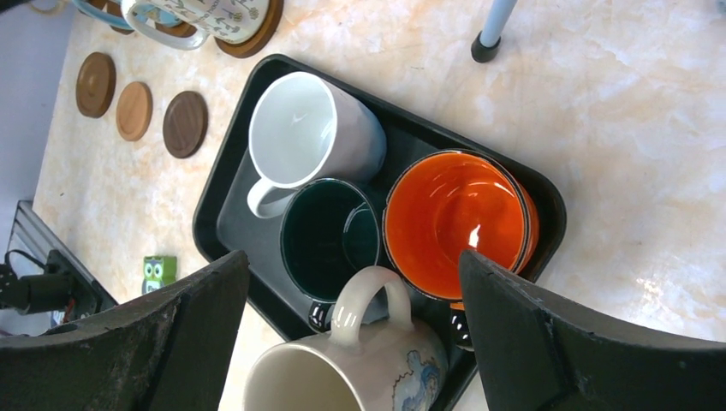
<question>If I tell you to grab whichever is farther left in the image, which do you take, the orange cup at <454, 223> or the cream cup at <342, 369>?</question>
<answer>the cream cup</answer>
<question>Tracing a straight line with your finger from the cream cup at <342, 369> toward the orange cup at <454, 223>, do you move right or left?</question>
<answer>right</answer>
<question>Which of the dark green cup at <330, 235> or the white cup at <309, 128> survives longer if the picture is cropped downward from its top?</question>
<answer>the dark green cup</answer>
